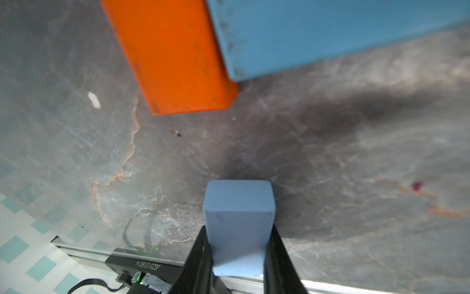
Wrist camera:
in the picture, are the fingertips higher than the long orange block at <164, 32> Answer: No.
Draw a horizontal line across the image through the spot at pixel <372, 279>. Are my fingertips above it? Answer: Yes.
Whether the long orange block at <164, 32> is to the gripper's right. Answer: no
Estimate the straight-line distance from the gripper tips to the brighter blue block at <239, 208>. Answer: I'd put it at 3.9 centimeters.
